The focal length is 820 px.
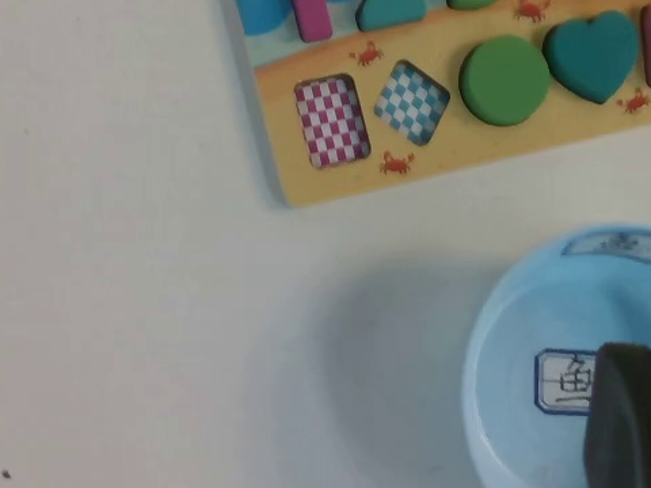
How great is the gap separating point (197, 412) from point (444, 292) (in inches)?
4.18

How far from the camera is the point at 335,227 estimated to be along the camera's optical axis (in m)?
0.327

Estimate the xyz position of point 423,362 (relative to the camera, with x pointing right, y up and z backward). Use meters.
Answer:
(0.039, -0.047, -0.324)

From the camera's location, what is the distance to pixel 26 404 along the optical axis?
310mm

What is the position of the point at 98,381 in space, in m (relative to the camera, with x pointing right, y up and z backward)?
(-0.084, -0.051, -0.313)

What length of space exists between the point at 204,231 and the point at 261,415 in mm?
74

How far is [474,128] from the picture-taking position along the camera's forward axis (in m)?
0.332

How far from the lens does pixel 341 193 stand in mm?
324

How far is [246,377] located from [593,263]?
142mm

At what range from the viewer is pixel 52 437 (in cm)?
31.0

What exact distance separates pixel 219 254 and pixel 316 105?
0.070 m

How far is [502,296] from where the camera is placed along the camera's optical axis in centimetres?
30.4

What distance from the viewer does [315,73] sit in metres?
0.327

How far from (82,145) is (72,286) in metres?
0.054

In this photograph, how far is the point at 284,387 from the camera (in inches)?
12.55

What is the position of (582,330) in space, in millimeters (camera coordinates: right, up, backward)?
(103, -35, -329)

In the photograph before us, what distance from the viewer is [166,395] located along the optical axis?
1.033 feet

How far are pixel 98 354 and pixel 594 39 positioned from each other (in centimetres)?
23.1
